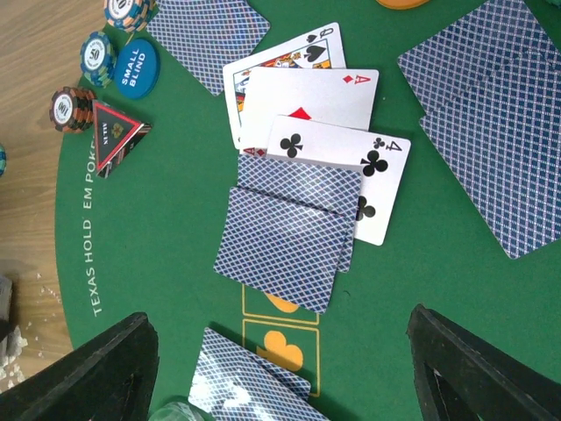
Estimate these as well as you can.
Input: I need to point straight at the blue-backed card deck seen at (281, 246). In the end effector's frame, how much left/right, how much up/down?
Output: To center the blue-backed card deck seen at (281, 246) on the tool axis, the gripper moves 0.1 cm to the left and 4.7 cm down.
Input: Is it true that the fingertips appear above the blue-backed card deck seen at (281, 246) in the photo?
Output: No.
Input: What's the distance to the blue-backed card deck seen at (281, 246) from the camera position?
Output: The blue-backed card deck seen at (281, 246) sits about 22.3 cm away.
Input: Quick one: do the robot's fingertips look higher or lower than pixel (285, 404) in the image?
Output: The robot's fingertips are higher in the image.
